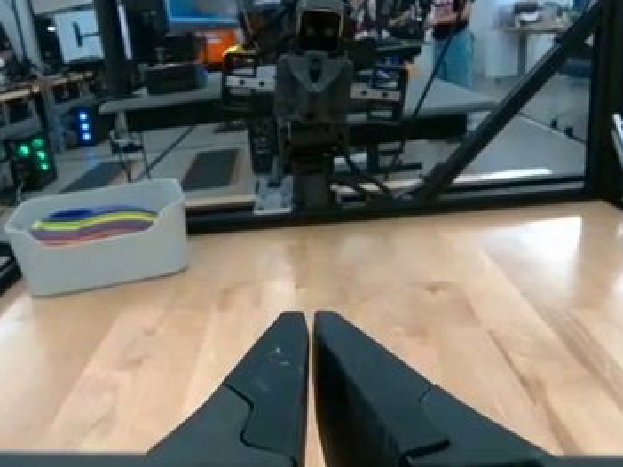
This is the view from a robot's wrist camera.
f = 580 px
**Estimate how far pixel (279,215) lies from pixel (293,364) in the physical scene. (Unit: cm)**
66.9 cm

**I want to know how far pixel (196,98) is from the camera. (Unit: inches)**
43.8 in

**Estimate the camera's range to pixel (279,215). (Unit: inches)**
29.5 in

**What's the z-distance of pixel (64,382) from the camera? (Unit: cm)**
43.7 cm

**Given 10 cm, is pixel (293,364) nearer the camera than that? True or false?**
true

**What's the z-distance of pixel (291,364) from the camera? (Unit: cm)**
8.2 cm

